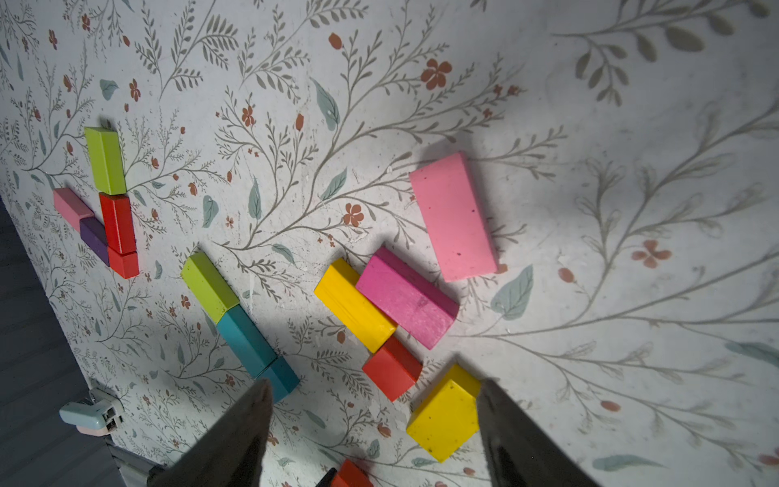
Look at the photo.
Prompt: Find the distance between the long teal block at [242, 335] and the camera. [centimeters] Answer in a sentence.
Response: The camera is separated from the long teal block at [242, 335] by 24.9 centimeters.

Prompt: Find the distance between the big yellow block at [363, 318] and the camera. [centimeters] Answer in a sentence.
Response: The camera is separated from the big yellow block at [363, 318] by 18.4 centimeters.

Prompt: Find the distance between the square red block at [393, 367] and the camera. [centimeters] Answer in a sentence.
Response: The camera is separated from the square red block at [393, 367] by 18.3 centimeters.

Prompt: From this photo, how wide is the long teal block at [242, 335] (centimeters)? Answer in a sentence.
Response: The width across the long teal block at [242, 335] works out to 3.0 centimeters.

